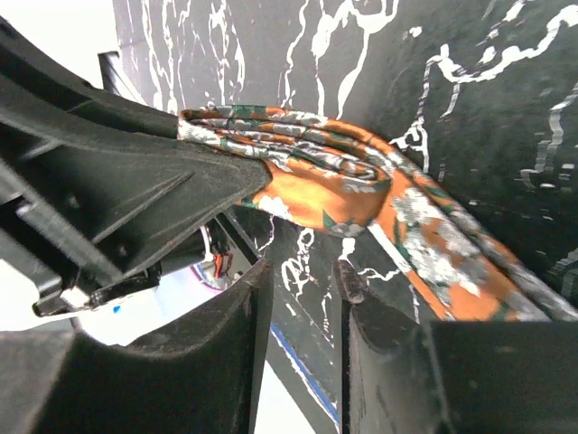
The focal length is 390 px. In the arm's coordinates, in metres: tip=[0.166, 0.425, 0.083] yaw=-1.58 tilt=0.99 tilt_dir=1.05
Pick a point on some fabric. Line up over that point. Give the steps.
Fabric: pixel (347, 187)
Where the gripper would land: (394, 228)
Gap right in the image ≈ -0.015 m
Gap up in the image ≈ 0.019 m
Image right, in the arm's axes = (cos(yaw), sin(yaw)) = (cos(-1.58), sin(-1.58)) = (-0.009, -1.000)
Image up, in the arm's axes = (-sin(yaw), cos(yaw)) = (1.000, -0.009)
Move = gap right × image right + gap up × image up = -0.015 × (-0.009, -1.000) + 0.019 × (1.000, -0.009) = (0.019, 0.015) m
Target = tip + move = (0.166, 0.425) + (0.019, 0.015) = (0.185, 0.440) m
Length of the move = √(0.019² + 0.015²) = 0.024 m
Already lined up (within 0.02 m)? 0.024 ≥ 0.02, so no
